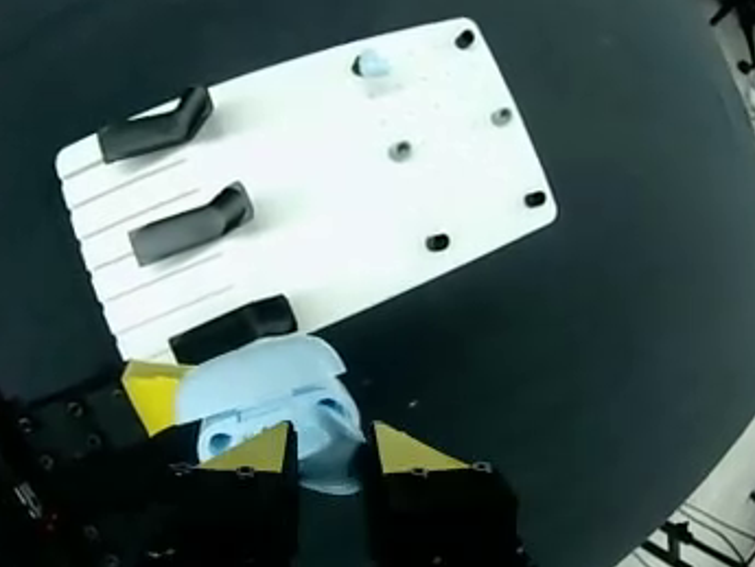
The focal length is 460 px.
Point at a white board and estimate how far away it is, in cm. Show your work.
Location: (303, 130)
Endpoints: (256, 72), (353, 314)
Size in the image = √((353 − 256)² + (314 − 72)²) = 261 px
Actual size ≈ 15.9 cm
Depth = focal length × actual size ÷ size in the image = 460 × 15.9 ÷ 261 = 28.0 cm
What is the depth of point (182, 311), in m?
0.254
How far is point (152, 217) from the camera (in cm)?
25.4
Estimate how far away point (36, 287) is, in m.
0.246
